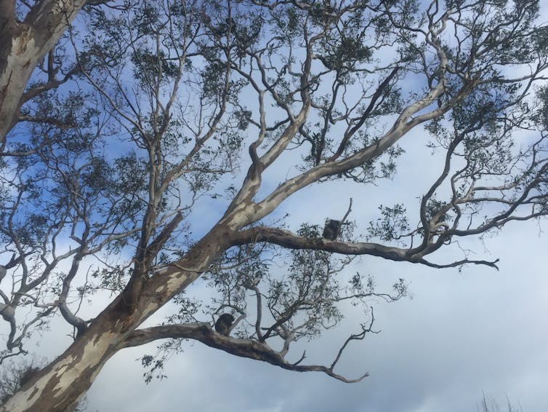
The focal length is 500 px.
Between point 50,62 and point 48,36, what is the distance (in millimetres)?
1901

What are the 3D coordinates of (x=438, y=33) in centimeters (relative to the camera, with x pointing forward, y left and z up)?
(1110, -365, 381)

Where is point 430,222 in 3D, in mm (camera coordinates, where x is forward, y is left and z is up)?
(7883, -2463, -257)

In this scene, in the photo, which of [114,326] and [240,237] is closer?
[114,326]

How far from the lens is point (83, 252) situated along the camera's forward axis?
9242mm

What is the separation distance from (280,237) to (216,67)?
3695 millimetres

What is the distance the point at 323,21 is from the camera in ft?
33.0

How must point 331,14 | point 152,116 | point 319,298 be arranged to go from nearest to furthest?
point 152,116 < point 319,298 < point 331,14

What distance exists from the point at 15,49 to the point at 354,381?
6.43 m

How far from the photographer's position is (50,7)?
20.8 feet

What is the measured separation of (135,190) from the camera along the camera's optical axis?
29.4 feet

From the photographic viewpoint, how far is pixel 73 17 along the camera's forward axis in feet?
22.2

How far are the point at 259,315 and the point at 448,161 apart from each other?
147 inches

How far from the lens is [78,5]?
6746mm

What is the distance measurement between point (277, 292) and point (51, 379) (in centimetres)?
389

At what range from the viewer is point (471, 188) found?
9.20 metres

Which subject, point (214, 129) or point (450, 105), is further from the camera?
point (450, 105)

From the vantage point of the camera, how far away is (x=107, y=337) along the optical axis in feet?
18.7

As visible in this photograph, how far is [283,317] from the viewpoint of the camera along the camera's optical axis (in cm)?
727

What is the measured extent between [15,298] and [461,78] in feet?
30.2

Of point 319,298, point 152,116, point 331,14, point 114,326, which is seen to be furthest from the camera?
point 331,14

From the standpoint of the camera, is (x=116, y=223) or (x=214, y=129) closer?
(x=214, y=129)

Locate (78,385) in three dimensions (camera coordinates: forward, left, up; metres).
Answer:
(5.35, 2.09, -1.91)
